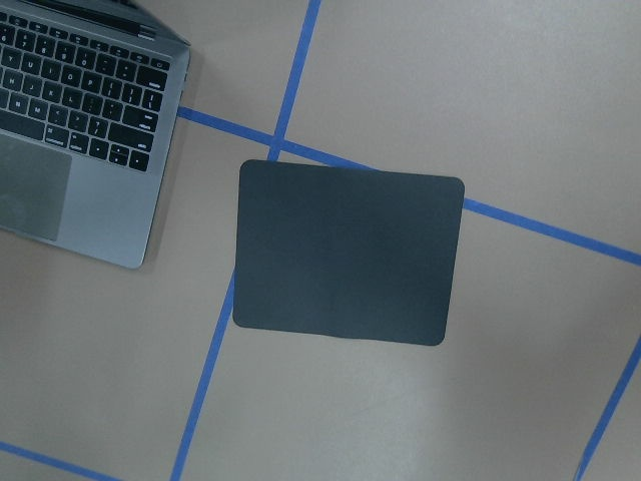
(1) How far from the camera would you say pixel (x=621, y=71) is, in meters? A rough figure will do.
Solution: about 0.40 m
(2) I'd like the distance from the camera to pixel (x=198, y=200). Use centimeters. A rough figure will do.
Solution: about 44 cm
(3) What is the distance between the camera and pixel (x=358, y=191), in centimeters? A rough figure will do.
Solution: about 43 cm
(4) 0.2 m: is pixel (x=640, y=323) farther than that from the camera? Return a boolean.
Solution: true
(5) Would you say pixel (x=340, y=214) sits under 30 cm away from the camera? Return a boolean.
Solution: false
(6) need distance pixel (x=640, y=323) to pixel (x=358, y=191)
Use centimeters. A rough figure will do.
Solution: about 30 cm
